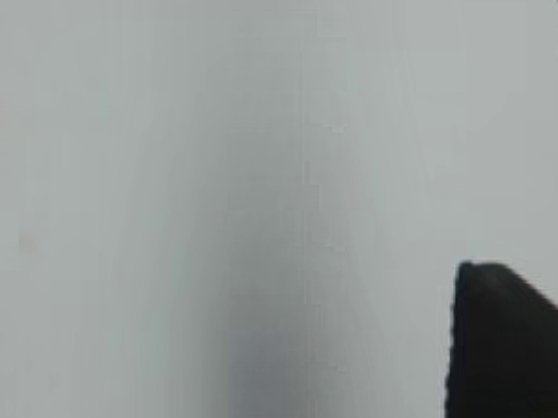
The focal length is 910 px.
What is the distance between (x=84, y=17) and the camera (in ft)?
1.730

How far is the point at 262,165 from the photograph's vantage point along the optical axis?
0.511 m

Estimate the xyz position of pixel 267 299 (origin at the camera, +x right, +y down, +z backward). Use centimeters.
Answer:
(-0.6, 4.8, -48.8)

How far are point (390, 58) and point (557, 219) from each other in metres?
0.130

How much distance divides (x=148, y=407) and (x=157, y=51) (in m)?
0.200

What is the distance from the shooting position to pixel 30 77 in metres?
0.513

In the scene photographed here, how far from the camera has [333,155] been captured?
0.516m

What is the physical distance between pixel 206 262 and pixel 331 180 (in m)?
0.084

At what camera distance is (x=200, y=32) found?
532 mm

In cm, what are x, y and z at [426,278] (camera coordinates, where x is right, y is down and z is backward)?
(7.9, 3.7, -50.0)

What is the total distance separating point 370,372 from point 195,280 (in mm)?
102

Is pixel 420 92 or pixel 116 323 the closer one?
pixel 116 323

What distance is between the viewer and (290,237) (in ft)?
1.637

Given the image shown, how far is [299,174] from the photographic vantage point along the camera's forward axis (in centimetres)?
51.1

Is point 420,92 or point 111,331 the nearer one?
point 111,331

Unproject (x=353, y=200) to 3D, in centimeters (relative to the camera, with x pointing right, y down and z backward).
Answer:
(4.1, -0.5, -50.9)

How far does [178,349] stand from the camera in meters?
0.475

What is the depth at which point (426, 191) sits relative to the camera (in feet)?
1.689

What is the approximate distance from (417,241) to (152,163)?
0.497ft

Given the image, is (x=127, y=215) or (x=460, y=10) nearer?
(x=127, y=215)

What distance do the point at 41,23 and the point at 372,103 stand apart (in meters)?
0.198
